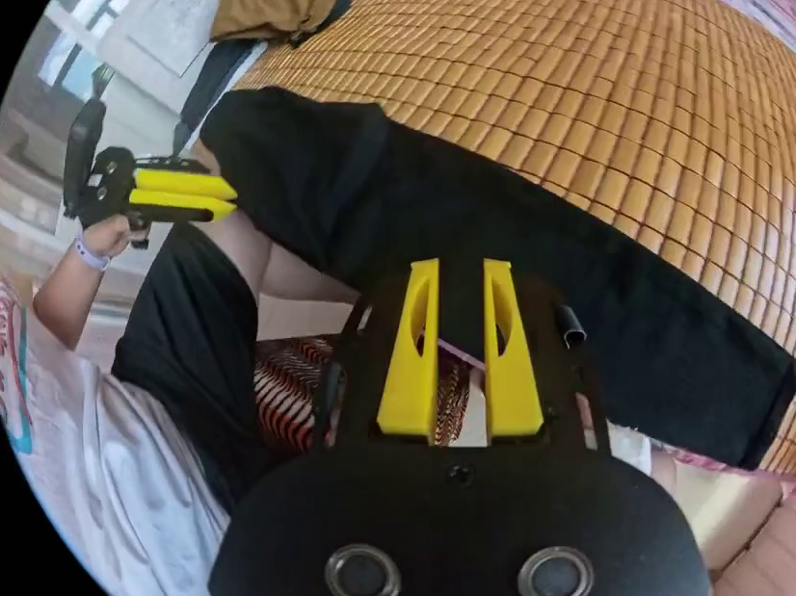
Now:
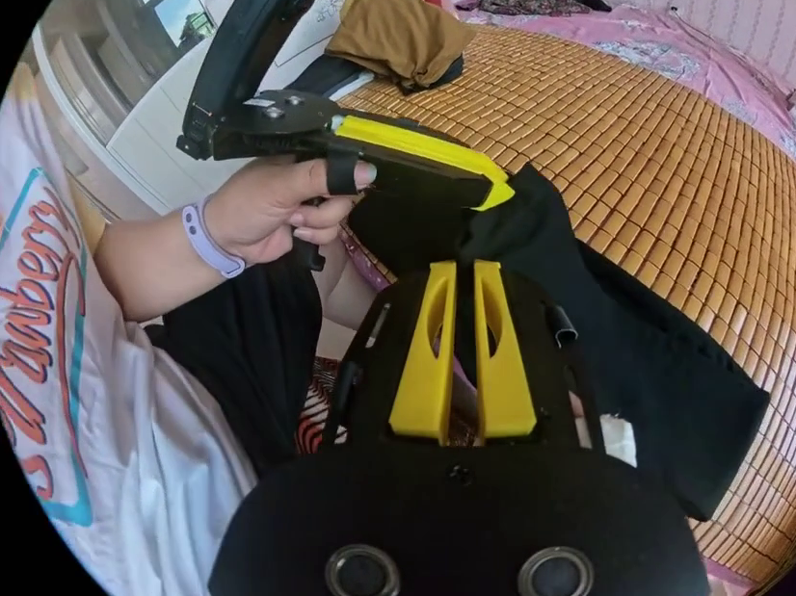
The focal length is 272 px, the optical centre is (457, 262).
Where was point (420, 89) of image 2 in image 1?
[309, 35]
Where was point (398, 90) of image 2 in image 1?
[289, 45]
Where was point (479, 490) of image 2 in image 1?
on the gripper
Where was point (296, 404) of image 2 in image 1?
[243, 389]
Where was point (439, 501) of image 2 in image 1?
on the gripper
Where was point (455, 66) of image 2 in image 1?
[341, 1]
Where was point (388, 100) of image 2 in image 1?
[280, 60]
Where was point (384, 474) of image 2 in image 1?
on the gripper
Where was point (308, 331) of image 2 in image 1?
[238, 312]
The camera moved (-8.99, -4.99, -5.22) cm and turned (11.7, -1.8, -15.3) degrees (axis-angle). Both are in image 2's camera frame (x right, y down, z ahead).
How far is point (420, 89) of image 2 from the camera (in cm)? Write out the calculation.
In image 1: (309, 35)
Lens distortion: too large to triangulate
Estimated depth ≈ 58.0 cm
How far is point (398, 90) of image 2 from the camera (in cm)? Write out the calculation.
In image 1: (289, 45)
Lens distortion: too large to triangulate
Estimated depth ≈ 61.5 cm
